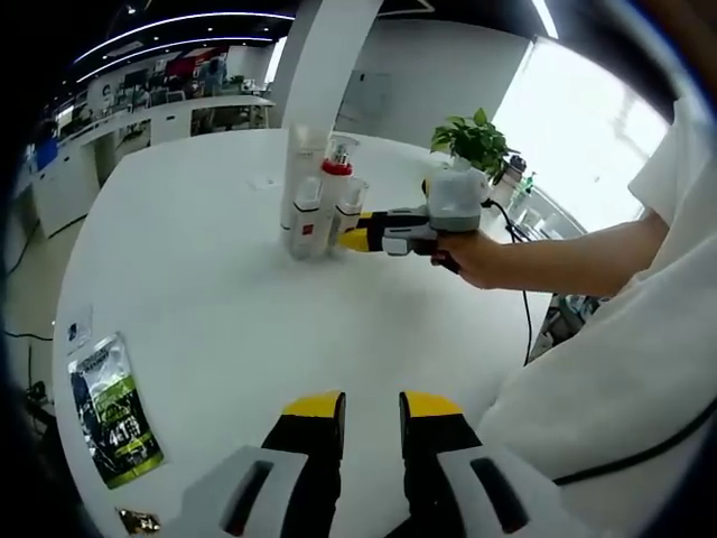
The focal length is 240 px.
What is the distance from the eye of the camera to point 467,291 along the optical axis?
1.300 ft

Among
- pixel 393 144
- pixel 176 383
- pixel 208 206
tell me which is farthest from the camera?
pixel 393 144

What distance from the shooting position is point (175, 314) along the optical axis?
0.658ft

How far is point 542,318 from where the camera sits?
1.408 ft

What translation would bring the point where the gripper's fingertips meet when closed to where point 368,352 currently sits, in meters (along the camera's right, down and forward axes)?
(0.002, 0.026, 0.134)

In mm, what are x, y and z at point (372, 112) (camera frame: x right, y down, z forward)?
(48, -2259, 2531)

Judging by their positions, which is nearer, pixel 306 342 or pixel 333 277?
pixel 306 342

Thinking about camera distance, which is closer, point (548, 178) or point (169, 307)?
point (169, 307)

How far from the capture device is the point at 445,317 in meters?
0.335

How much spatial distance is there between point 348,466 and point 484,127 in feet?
4.044

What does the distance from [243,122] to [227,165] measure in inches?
116.08

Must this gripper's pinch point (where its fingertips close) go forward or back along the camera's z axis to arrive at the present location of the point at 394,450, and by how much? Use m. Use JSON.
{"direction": "forward", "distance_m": 0.063}

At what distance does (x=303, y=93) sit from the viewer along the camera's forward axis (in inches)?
72.81

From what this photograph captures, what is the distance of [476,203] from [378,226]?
5.27 inches

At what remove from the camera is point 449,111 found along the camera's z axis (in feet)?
6.347

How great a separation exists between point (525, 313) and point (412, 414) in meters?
0.457

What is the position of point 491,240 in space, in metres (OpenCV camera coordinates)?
(0.160, -0.057, 0.276)

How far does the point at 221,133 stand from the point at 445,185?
2.962 feet

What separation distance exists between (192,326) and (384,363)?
0.220 meters

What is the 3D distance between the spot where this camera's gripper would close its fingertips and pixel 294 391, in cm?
11.5

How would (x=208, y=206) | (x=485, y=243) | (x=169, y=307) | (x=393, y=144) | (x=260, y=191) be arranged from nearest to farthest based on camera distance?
(x=169, y=307), (x=485, y=243), (x=208, y=206), (x=260, y=191), (x=393, y=144)

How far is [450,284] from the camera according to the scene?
1.293 feet

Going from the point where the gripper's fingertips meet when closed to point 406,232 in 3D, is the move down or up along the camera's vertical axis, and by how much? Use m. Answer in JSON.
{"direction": "up", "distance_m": 0.114}

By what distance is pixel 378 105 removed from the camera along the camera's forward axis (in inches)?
95.88

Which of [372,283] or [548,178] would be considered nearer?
[372,283]

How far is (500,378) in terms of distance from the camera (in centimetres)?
28.4

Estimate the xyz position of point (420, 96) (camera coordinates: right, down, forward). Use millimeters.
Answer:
(595, -2149, 2047)
